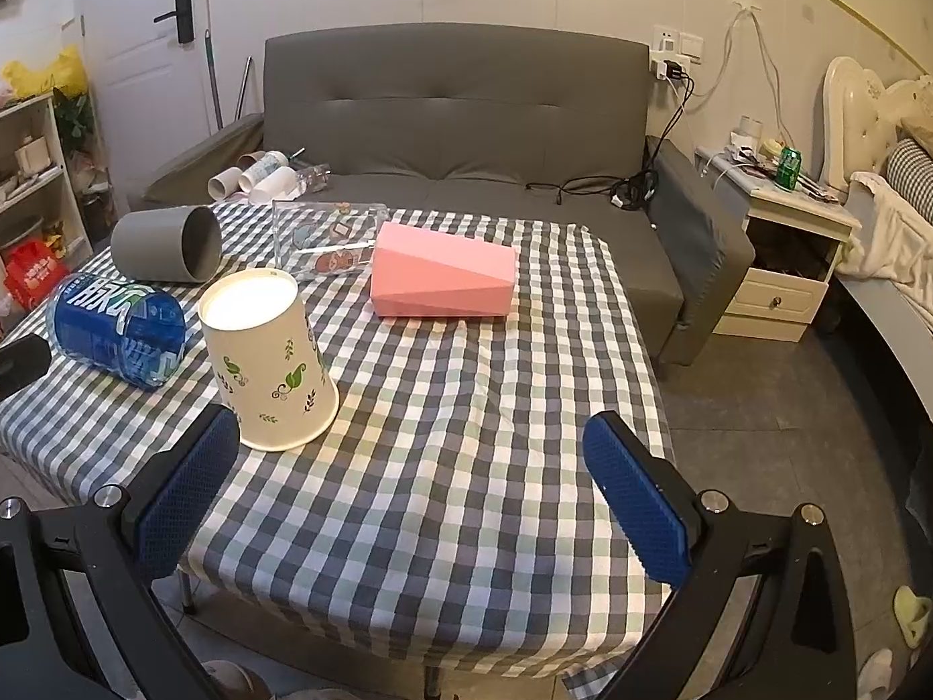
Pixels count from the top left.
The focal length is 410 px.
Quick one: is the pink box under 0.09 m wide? yes
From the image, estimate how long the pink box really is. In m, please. 0.096
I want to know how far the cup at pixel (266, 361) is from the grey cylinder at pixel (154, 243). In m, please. 0.220
